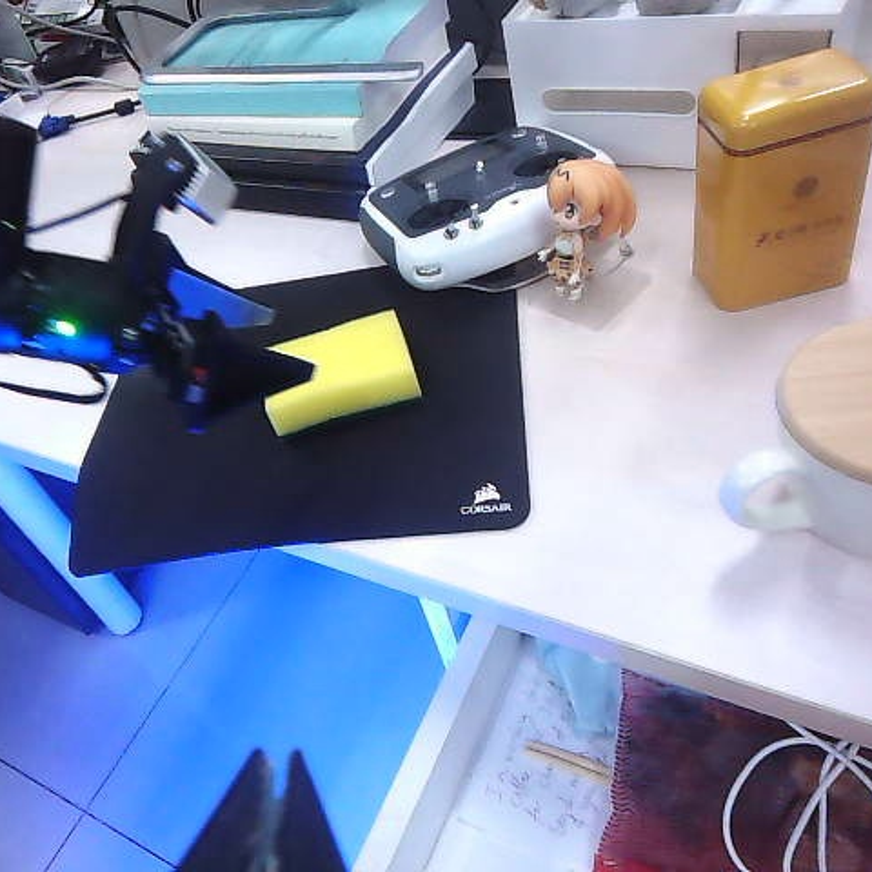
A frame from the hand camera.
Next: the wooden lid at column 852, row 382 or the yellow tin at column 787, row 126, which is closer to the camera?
Looks like the wooden lid.
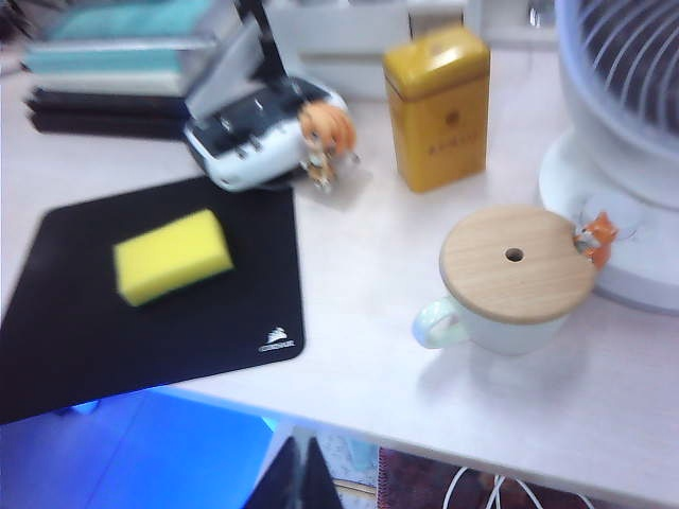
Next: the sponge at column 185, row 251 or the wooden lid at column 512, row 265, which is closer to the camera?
Looks like the wooden lid.
